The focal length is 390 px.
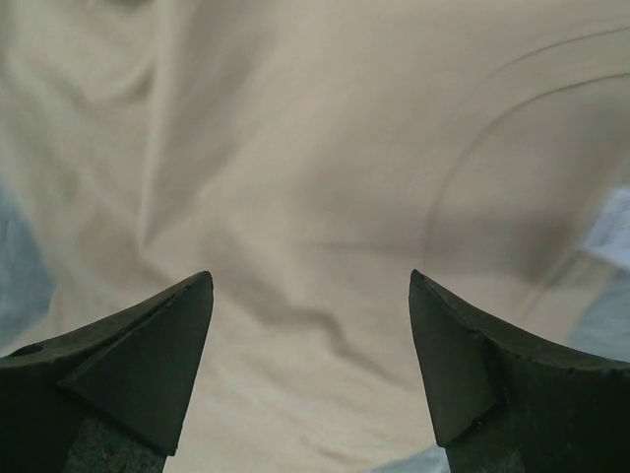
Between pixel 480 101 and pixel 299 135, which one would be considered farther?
pixel 299 135

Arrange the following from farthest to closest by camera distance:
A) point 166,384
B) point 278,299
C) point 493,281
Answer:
point 278,299, point 493,281, point 166,384

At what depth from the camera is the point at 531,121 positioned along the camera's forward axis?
16.7 cm

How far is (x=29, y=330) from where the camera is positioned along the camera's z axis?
27.6 cm

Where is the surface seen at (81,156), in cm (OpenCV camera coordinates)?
(-13.8, -4.5, 21.9)

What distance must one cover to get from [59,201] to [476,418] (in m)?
0.252

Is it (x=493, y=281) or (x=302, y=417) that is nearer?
(x=493, y=281)

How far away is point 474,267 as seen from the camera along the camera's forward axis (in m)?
0.193

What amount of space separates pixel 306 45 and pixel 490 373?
0.156 m

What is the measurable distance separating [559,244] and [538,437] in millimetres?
145

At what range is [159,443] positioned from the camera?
0.102 meters

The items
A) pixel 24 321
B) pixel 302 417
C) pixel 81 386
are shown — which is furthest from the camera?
pixel 24 321

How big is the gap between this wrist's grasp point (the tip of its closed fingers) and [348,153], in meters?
0.072

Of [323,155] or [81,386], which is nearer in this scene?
[81,386]

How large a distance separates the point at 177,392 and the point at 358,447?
0.175 metres

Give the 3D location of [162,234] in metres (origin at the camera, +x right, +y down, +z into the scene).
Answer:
(-0.093, 0.000, 0.225)

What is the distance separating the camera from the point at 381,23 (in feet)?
0.545

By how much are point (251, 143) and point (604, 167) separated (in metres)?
0.162

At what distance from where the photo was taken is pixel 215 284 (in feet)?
0.751

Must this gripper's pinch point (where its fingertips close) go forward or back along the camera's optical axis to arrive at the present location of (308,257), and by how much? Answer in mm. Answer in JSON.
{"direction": "forward", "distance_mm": 61}

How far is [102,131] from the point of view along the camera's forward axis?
0.211 metres

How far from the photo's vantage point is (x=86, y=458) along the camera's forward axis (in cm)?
7.4

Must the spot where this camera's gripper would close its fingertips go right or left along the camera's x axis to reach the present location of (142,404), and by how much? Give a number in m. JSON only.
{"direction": "left", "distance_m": 0.038}

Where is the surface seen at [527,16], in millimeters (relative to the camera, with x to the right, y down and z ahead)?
(82, -88, 155)

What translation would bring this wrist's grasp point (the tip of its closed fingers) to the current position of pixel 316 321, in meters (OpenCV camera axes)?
(0.002, 0.032, 0.074)

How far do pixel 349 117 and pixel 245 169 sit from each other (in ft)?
0.198

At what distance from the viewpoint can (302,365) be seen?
23.5cm
